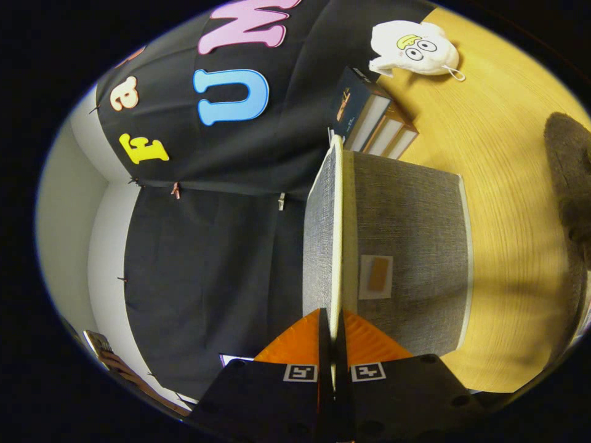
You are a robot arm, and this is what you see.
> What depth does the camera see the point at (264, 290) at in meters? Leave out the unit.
0.956
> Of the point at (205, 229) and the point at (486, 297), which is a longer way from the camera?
point at (205, 229)
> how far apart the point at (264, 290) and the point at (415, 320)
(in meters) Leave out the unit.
0.907
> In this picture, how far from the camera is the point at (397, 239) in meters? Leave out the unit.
0.155
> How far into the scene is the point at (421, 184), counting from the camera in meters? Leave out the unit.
0.174
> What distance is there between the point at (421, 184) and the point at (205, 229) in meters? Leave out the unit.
1.110
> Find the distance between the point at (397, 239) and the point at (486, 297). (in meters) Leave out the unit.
0.150
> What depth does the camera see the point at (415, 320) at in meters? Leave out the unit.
0.141
